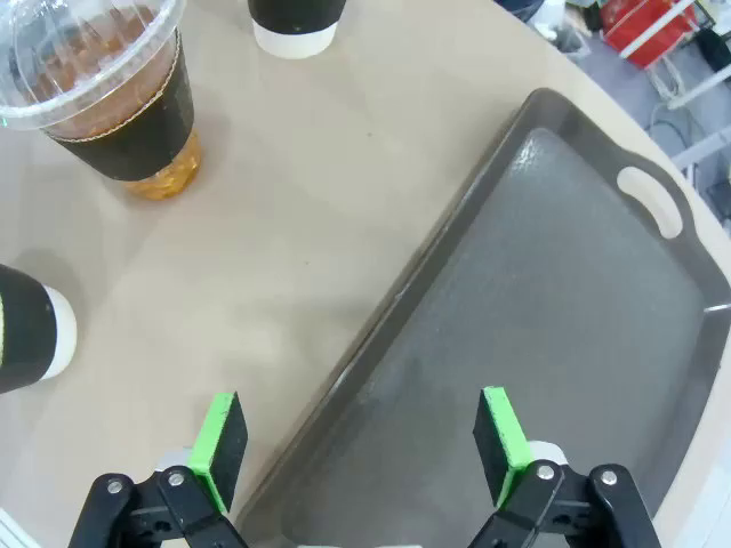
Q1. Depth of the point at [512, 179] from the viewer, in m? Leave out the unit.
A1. 0.279

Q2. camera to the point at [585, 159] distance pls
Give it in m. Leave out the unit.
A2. 0.293

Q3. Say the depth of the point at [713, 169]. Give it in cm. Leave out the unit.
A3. 153.9

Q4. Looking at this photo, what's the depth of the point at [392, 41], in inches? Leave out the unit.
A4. 11.1

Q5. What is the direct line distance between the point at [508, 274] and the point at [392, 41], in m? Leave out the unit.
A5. 0.196

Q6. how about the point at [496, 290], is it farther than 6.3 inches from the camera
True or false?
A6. true

